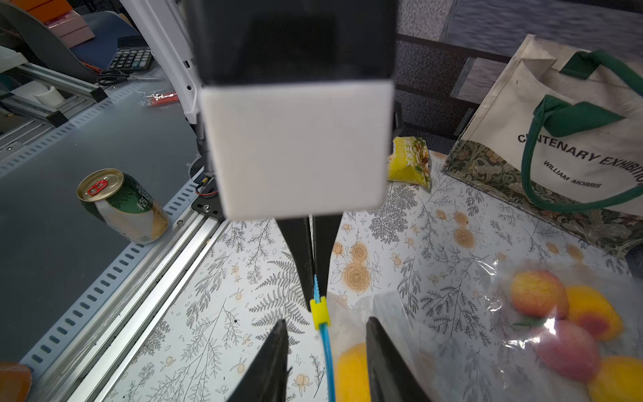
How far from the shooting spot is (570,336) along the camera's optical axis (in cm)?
28.6

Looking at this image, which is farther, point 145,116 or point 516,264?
point 145,116

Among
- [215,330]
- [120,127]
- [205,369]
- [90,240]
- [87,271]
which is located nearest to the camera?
[205,369]

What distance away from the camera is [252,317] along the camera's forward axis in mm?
332

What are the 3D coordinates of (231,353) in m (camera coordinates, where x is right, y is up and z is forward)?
(-0.127, -0.192, 0.306)

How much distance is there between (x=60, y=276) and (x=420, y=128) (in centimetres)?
75.9

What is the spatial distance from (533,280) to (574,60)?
31.5cm

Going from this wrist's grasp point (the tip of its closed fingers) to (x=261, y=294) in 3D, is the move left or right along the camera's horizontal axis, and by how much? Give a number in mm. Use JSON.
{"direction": "left", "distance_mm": 99}

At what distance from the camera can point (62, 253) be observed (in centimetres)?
37.0

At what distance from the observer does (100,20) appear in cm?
95.4

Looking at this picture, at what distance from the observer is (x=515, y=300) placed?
13.42 inches

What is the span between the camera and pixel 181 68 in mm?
298

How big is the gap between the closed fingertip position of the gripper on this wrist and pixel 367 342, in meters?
0.02

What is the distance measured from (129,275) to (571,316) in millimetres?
646

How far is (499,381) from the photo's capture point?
30.4cm

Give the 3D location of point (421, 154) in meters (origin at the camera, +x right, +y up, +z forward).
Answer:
(0.215, 0.099, 0.498)

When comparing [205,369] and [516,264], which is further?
[516,264]

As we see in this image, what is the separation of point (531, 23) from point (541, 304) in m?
0.42

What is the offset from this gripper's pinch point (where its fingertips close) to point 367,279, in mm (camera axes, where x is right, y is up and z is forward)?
(71, -68, 277)

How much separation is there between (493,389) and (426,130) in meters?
0.50

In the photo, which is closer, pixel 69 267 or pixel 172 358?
pixel 172 358

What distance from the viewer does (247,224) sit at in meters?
0.42

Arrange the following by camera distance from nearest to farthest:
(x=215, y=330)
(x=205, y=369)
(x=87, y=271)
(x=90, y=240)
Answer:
(x=205, y=369) → (x=215, y=330) → (x=87, y=271) → (x=90, y=240)

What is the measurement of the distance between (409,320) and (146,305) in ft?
1.30

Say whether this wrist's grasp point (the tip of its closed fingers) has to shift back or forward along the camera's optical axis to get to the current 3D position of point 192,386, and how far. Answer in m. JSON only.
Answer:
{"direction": "forward", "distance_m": 0.190}

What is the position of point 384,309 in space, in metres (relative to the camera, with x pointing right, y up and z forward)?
(0.093, -0.154, 0.347)

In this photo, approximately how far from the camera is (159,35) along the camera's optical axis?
0.907 ft
